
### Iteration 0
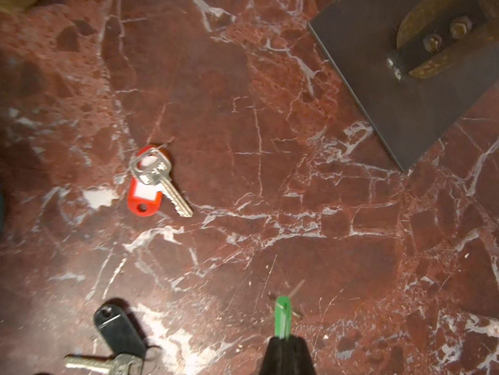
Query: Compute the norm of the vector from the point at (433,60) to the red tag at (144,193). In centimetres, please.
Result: Approximately 23.2 centimetres.
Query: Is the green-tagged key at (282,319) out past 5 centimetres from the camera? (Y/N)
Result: Y.

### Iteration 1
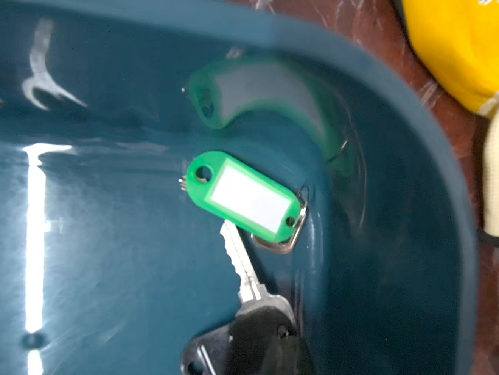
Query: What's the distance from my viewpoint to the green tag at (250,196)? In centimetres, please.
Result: Approximately 10.3 centimetres.
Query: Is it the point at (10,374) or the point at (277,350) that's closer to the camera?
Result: The point at (277,350).
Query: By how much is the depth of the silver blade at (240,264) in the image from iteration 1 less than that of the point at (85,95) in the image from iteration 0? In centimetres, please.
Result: 8.9 centimetres.

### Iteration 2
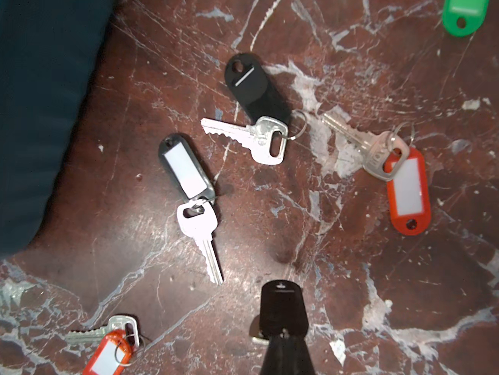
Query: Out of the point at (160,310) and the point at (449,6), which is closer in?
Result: The point at (449,6).

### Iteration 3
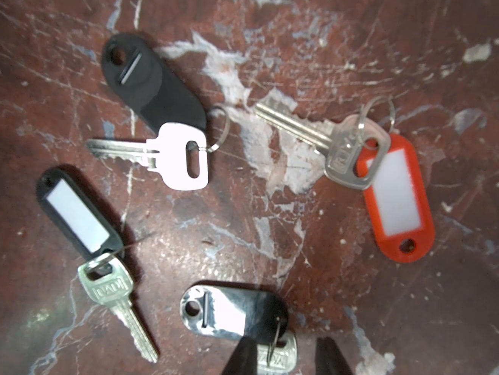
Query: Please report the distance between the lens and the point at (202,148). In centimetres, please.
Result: Approximately 10.7 centimetres.
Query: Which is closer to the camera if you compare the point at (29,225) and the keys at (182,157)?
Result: The keys at (182,157).
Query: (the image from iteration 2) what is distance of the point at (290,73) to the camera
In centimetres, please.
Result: Approximately 15.1 centimetres.

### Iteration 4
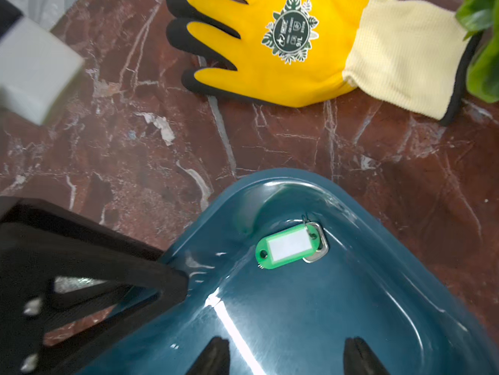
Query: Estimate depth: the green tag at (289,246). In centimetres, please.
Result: Approximately 17.8 centimetres.
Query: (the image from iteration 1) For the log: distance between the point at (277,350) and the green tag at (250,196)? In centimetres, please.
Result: Approximately 5.2 centimetres.
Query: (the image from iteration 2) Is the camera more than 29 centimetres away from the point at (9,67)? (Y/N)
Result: N.
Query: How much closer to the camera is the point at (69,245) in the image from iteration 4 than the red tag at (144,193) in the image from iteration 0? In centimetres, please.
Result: 8.6 centimetres.
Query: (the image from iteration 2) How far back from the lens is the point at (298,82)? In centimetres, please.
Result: Approximately 15.1 centimetres.
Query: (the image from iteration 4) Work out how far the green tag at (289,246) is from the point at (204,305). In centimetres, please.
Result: Approximately 7.9 centimetres.
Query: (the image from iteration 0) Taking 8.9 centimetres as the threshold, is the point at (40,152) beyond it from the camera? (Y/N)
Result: Y.
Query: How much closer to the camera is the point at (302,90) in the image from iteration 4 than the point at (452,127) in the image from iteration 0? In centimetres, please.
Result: 2.9 centimetres.
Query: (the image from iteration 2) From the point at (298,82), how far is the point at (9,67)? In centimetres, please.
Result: Approximately 13.1 centimetres.
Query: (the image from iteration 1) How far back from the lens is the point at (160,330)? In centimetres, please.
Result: Approximately 10.5 centimetres.
